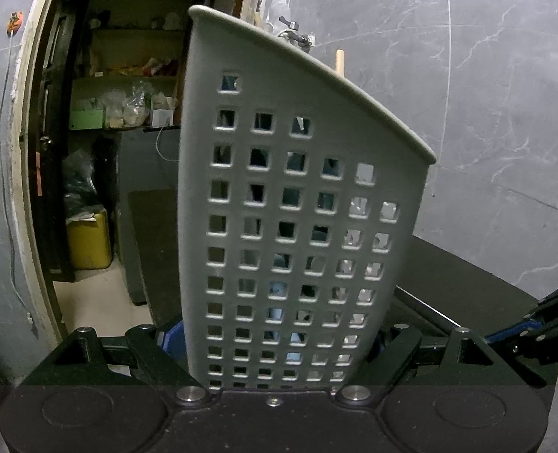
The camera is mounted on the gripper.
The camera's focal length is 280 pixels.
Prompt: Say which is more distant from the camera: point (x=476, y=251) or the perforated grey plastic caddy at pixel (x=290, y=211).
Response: The farther one is point (x=476, y=251).

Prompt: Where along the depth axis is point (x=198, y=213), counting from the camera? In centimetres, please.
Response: 8.1 cm, roughly.

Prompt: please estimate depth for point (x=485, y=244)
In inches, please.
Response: The camera is 15.6 in from point (x=485, y=244).

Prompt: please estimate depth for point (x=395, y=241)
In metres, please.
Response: About 0.085 m from the camera.

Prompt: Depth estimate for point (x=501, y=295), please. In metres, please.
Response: About 0.309 m.

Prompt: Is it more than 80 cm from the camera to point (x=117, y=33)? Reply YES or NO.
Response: YES

